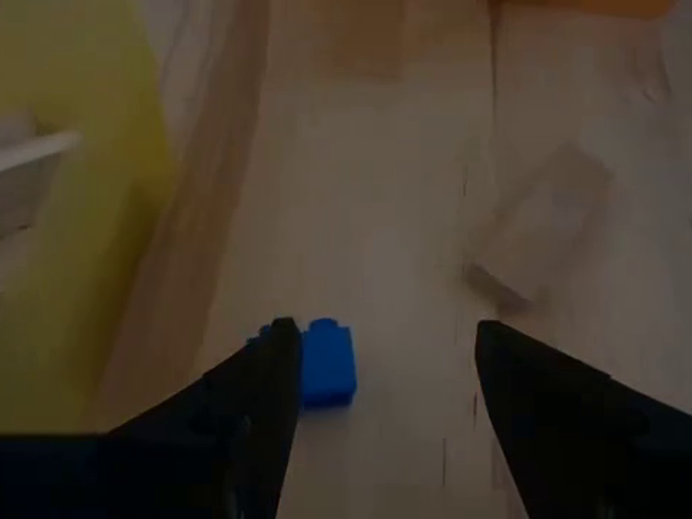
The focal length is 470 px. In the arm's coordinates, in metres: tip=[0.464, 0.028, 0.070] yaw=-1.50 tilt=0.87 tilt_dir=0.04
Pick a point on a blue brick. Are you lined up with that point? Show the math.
Blue brick: pixel (325, 361)
Going straight down, the gripper lands at: (377, 406)
Offset right in the image ≈ -0.018 m
Offset up in the image ≈ 0.005 m
Image right, in the arm's axes = (cos(yaw), sin(yaw)) = (cos(-1.50), sin(-1.50)) = (0.071, -0.997)
Image up, in the arm's axes = (-sin(yaw), cos(yaw)) = (0.997, 0.071)
Move = offset right × image right + offset up × image up = -0.018 × (0.071, -0.997) + 0.005 × (0.997, 0.071) = (0.004, 0.018) m
Goal = tip + move = (0.464, 0.028) + (0.004, 0.018) = (0.468, 0.046) m
Distance to move = √(0.004² + 0.018²) = 0.018 m
Lined up (within 0.02 m)? 0.018 < 0.02, so yes
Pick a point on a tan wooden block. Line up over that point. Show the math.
Tan wooden block: pixel (538, 222)
Going straight down, the gripper lands at: (377, 406)
Offset right in the image ≈ 0.065 m
Offset up in the image ≈ 0.068 m
Image right, in the arm's axes = (cos(yaw), sin(yaw)) = (cos(-1.50), sin(-1.50)) = (0.071, -0.997)
Image up, in the arm's axes = (-sin(yaw), cos(yaw)) = (0.997, 0.071)
Move = offset right × image right + offset up × image up = 0.065 × (0.071, -0.997) + 0.068 × (0.997, 0.071) = (0.072, -0.060) m
Goal = tip + move = (0.464, 0.028) + (0.072, -0.060) = (0.536, -0.032) m
Distance to move = √(0.072² + (-0.060)²) = 0.094 m
Lined up already (within 0.02 m)? 0.094 ≥ 0.02, so no
